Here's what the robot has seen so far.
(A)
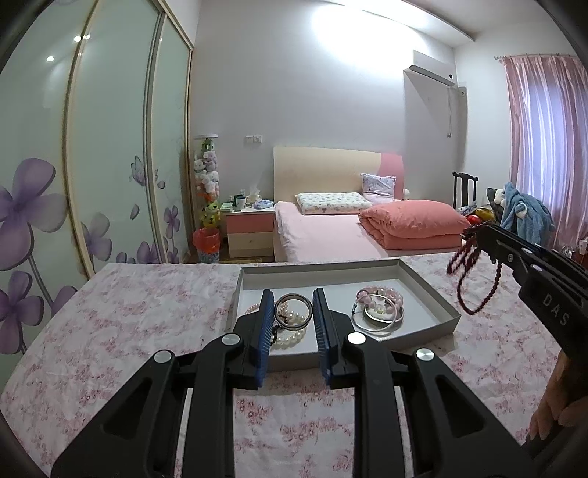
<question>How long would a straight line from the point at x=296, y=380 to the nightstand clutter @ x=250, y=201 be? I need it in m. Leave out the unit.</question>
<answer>2.04</answer>
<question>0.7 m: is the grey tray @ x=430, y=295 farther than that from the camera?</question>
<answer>No.</answer>
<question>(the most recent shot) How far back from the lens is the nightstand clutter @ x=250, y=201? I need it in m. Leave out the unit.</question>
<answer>2.15</answer>
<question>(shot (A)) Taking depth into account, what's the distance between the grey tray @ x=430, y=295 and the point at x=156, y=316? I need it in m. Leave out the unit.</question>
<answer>0.47</answer>
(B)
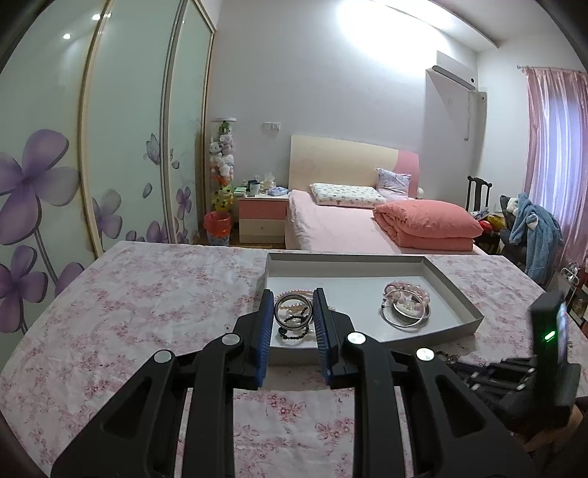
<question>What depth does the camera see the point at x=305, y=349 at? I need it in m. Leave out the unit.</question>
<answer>0.21</answer>
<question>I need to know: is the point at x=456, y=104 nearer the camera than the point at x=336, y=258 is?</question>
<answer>No.</answer>
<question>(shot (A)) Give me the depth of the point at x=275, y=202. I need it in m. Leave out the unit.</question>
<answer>2.27</answer>
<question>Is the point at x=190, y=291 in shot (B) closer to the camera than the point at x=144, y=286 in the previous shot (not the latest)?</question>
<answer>Yes.</answer>
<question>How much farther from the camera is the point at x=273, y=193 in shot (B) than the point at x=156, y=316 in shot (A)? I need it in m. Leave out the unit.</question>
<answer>1.78</answer>
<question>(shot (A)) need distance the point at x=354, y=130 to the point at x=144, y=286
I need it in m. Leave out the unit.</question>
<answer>2.42</answer>
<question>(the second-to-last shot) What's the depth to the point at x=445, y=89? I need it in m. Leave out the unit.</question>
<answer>2.11</answer>
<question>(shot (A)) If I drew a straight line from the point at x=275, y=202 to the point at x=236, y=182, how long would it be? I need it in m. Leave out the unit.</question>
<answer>0.45</answer>
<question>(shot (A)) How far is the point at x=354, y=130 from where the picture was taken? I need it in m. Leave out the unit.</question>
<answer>2.20</answer>
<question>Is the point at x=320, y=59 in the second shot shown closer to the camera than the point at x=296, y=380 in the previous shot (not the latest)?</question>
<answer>No.</answer>
